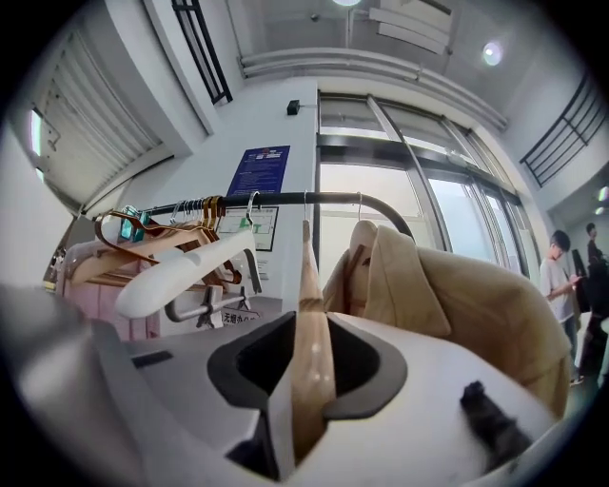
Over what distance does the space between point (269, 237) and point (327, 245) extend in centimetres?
44.3

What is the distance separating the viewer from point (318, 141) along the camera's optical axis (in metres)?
1.238

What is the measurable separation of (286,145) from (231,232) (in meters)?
0.663

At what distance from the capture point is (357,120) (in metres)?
1.713

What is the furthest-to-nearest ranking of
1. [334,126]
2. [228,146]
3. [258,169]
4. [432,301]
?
[334,126] → [228,146] → [258,169] → [432,301]

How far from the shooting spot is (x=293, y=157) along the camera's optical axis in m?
0.773

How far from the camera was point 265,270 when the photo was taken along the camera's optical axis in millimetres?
536

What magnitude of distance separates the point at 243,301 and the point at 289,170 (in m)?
0.691

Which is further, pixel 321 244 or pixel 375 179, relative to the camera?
pixel 375 179

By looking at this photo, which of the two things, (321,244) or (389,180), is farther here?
(389,180)

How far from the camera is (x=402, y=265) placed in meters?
0.116

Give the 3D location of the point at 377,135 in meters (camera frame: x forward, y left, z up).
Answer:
(1.479, -0.924, 1.370)

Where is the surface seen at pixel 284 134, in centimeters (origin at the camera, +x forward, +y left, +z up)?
(88.4, 14.4, 77.2)

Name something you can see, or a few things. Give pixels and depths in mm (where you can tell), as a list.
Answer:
- rack bar [284, 200]: 287 mm
- wooden hanger [309, 313]

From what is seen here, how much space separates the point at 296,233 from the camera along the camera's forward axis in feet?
1.922

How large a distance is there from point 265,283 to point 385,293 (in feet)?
1.533

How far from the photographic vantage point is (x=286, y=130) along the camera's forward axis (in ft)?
2.964

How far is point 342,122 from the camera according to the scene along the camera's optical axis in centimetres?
168.3
